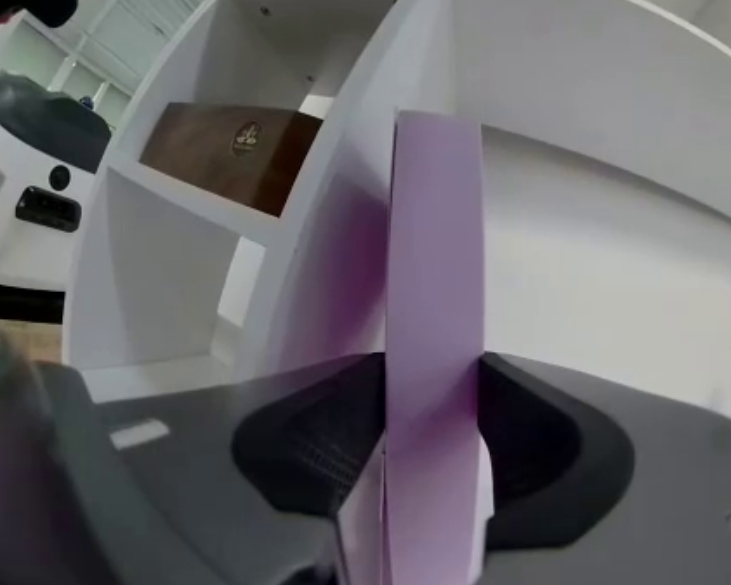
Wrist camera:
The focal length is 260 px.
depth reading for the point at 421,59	14 centimetres
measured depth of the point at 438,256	10 centimetres
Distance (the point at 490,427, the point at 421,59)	23 centimetres
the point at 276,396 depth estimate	7 centimetres
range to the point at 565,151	29 centimetres
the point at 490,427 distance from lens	9 centimetres
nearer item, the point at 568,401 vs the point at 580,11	the point at 568,401
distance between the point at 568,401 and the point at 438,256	7 centimetres
